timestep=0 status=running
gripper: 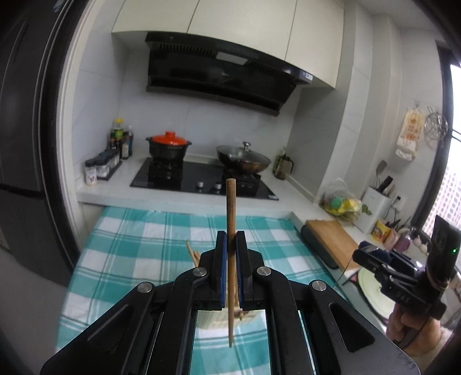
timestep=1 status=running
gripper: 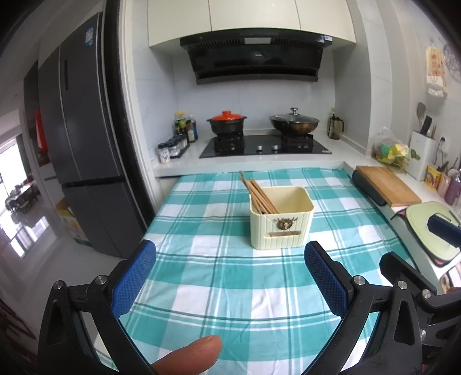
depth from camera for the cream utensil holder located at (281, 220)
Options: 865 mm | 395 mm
395 mm
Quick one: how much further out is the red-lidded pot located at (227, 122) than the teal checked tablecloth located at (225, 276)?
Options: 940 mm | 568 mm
568 mm
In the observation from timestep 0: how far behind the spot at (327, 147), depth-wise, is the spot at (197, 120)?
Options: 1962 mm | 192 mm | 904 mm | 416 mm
192 mm
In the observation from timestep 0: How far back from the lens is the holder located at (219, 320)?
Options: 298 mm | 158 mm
298 mm
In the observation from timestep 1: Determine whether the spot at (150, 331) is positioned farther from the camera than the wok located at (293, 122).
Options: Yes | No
No
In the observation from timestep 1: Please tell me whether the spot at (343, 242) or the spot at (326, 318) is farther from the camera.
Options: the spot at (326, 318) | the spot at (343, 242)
the spot at (343, 242)
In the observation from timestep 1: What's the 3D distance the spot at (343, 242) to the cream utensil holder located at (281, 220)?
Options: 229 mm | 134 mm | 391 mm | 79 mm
229 mm
